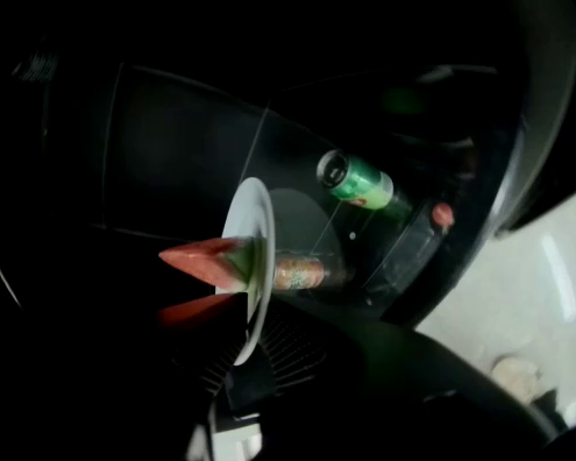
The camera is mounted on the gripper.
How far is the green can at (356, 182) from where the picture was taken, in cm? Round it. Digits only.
21
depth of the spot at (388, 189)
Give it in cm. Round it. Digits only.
24
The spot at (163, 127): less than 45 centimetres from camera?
Yes
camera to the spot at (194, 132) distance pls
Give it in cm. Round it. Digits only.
21
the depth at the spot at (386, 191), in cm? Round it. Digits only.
24
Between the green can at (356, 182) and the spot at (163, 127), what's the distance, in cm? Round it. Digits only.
27
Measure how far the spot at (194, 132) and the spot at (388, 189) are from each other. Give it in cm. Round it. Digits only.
29
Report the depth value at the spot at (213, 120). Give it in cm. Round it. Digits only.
21
